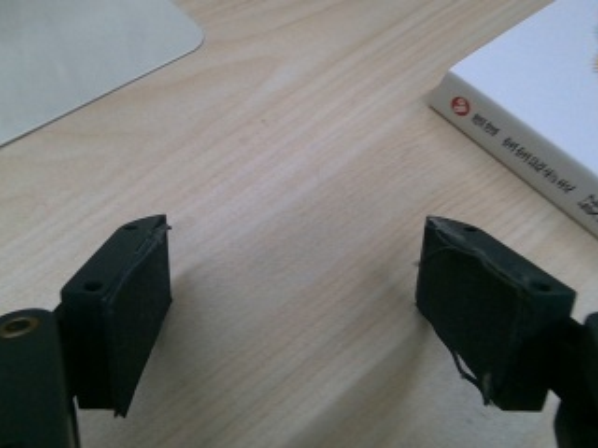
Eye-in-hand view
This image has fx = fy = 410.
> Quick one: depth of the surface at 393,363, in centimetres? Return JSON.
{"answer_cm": 10.3}
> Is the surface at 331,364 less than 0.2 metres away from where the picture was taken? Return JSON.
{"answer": true}
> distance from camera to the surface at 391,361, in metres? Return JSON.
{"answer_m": 0.103}
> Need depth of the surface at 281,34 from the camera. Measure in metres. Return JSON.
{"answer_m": 0.157}
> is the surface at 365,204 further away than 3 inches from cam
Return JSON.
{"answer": true}
